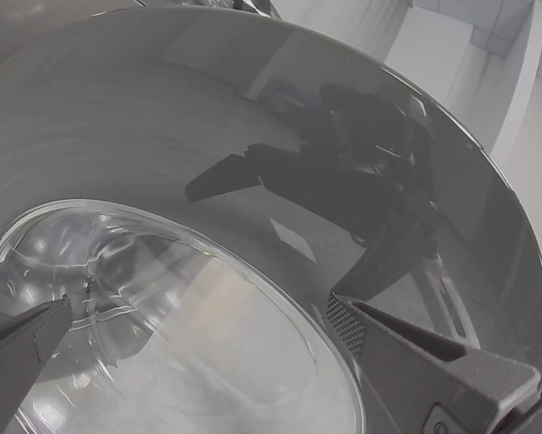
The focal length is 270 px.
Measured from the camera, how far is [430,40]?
232.0cm

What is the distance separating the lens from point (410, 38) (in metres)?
2.375

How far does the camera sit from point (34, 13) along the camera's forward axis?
0.379 ft

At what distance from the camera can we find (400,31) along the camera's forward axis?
7.884 ft

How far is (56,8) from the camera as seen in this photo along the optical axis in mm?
126

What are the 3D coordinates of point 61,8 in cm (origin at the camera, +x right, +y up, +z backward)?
(-15.5, 16.0, -12.9)

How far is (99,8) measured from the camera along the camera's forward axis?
153 mm

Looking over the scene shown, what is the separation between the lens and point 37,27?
0.408 ft

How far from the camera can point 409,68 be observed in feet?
7.785

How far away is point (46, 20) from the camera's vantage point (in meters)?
0.126
